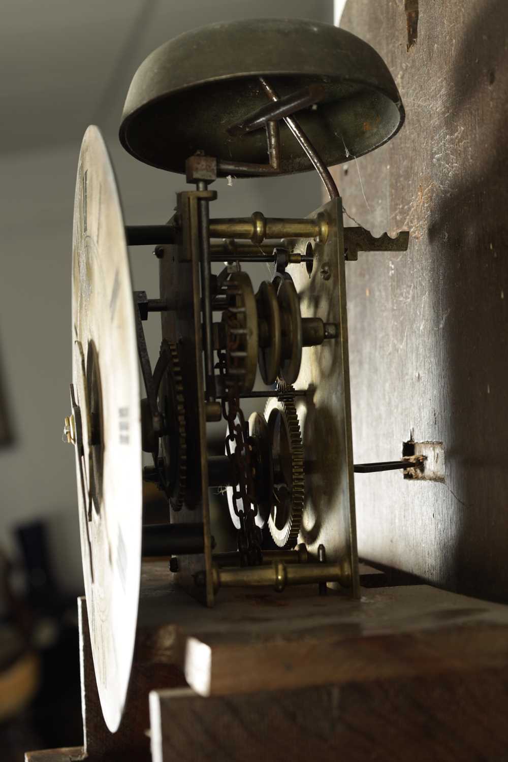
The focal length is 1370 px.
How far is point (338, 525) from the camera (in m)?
0.522
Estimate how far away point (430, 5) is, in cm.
60.7
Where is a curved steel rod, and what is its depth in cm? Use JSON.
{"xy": [305, 146], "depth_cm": 55.1}
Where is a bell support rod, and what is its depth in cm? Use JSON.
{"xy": [205, 291], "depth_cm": 51.4}
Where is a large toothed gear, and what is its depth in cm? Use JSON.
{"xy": [172, 423], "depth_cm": 54.1}
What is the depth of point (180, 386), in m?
0.532
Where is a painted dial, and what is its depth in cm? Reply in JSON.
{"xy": [104, 423], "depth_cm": 48.6}
